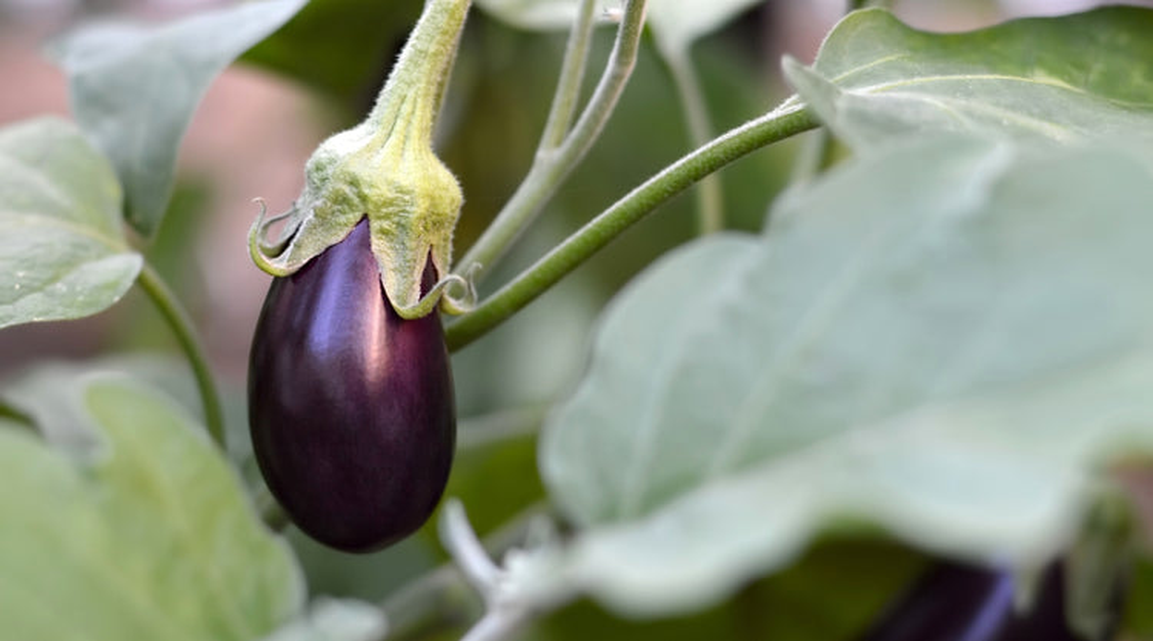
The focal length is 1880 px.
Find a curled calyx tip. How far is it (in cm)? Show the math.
Location: (260, 245)
Opposite edges: (259, 199), (271, 274)
Apparent size = sqrt((271 - 259)**2 + (274 - 199)**2) = 76 px
Real size ~ 1.9 cm
Distance = focal length * real size / apparent size = 1880 * 1.9 / 76 = 47.0 cm
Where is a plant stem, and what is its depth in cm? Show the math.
Location: (629, 215)
Opposite edges: (448, 338), (801, 105)
Apparent size = sqrt((801 - 448)**2 + (338 - 105)**2) = 423 px
Real size ~ 10.6 cm
Distance = focal length * real size / apparent size = 1880 * 10.6 / 423 = 47.1 cm
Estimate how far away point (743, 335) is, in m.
0.367
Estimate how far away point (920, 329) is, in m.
0.350
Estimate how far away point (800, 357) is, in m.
0.360
